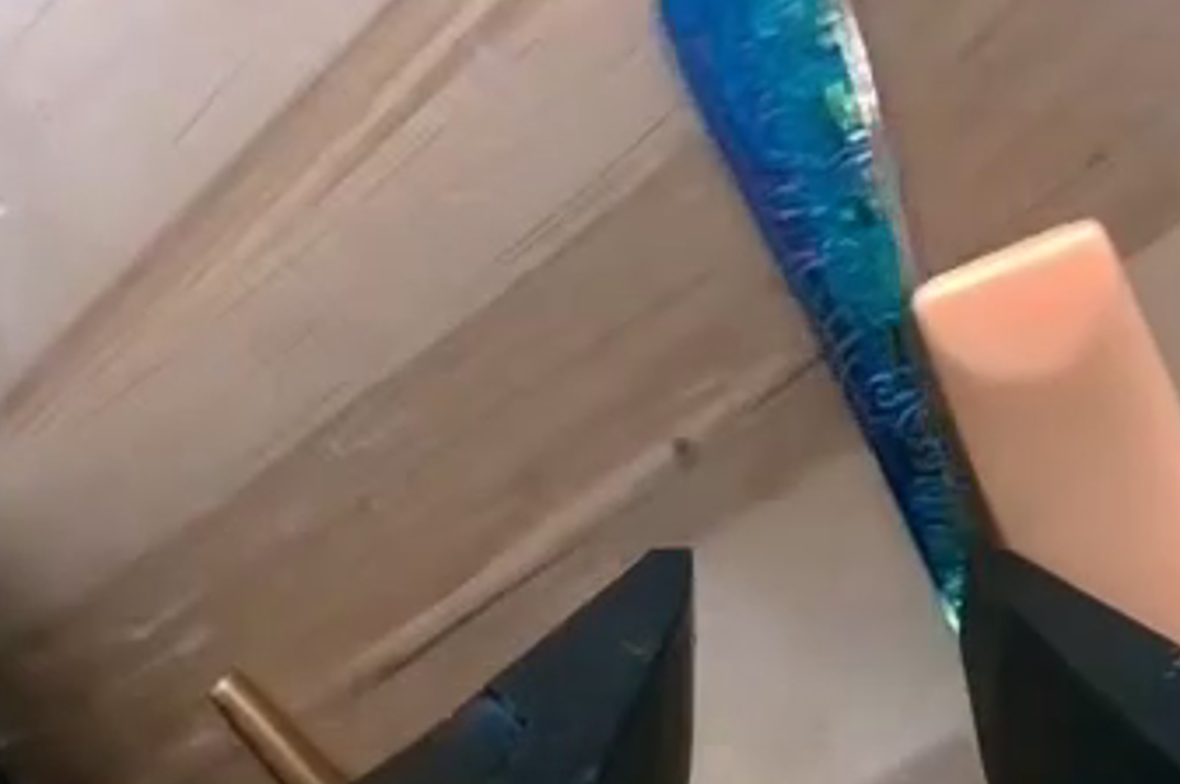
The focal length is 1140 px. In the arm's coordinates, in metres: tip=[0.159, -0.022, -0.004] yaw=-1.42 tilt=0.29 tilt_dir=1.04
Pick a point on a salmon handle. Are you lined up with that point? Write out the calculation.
Salmon handle: at (1083, 432)
Spot straight below the gripper: (865, 553)
Offset right in the picture ≈ 0.022 m
Offset up in the picture ≈ 0.017 m
Picture right, in the arm's axes = (cos(yaw), sin(yaw)) = (cos(-1.42), sin(-1.42)) = (0.150, -0.989)
Picture up, in the arm's axes = (-sin(yaw), cos(yaw)) = (0.989, 0.150)
Move = offset right × picture right + offset up × picture up = 0.022 × (0.150, -0.989) + 0.017 × (0.989, 0.150) = (0.020, -0.019) m
Target = tip + move = (0.159, -0.022) + (0.020, -0.019) = (0.179, -0.041) m
Distance to move = √(0.020² + (-0.019)²) = 0.028 m
Lined up (within 0.02 m)? 0.028 ≥ 0.02, so no
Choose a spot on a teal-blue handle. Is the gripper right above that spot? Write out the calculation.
Teal-blue handle: at (803, 152)
Spot straight below the gripper: (865, 553)
Offset right in the picture ≈ -0.006 m
Offset up in the picture ≈ 0.043 m
Picture right, in the arm's axes = (cos(yaw), sin(yaw)) = (cos(-1.42), sin(-1.42)) = (0.150, -0.989)
Picture up, in the arm's axes = (-sin(yaw), cos(yaw)) = (0.989, 0.150)
Move = offset right × picture right + offset up × picture up = -0.006 × (0.150, -0.989) + 0.043 × (0.989, 0.150) = (0.042, 0.012) m
Target = tip + move = (0.159, -0.022) + (0.042, 0.012) = (0.201, -0.010) m
Distance to move = √(0.042² + 0.012²) = 0.044 m
Lined up (within 0.02 m)? 0.044 ≥ 0.02, so no
